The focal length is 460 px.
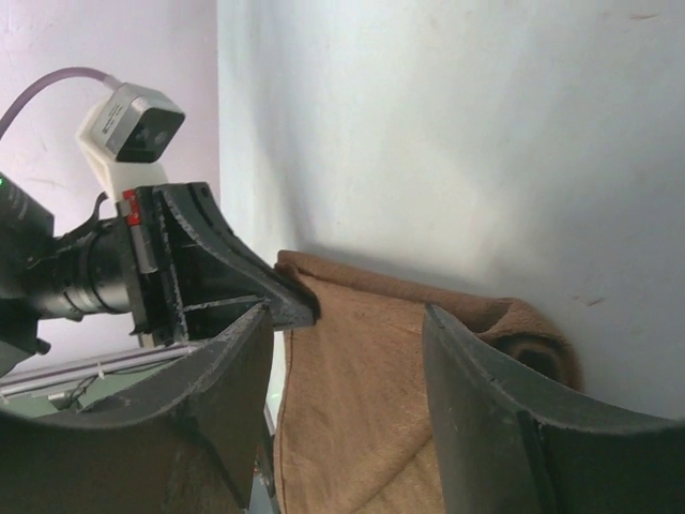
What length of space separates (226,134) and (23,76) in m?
0.231

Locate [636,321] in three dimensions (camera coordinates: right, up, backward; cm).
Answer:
(6.4, -1.4, -9.9)

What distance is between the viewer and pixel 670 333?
92 millimetres

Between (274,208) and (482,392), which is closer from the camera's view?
(482,392)

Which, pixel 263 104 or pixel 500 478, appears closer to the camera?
pixel 500 478

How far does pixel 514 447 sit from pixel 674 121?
6.8 cm

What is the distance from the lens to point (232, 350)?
10.2cm

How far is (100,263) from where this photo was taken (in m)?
0.288

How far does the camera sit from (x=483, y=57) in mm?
130

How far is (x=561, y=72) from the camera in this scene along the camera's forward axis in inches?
4.21

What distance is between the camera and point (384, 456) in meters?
0.206

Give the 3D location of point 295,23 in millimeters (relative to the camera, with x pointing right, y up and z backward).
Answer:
(-27, 136, -267)

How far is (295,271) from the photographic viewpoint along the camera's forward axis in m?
0.293

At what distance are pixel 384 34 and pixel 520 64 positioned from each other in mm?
76

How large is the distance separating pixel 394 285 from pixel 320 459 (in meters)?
0.156

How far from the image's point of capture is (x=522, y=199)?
0.125 meters

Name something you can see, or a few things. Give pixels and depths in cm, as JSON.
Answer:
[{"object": "cloth", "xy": [354, 375], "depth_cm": 24.2}]

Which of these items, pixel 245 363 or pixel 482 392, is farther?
pixel 245 363
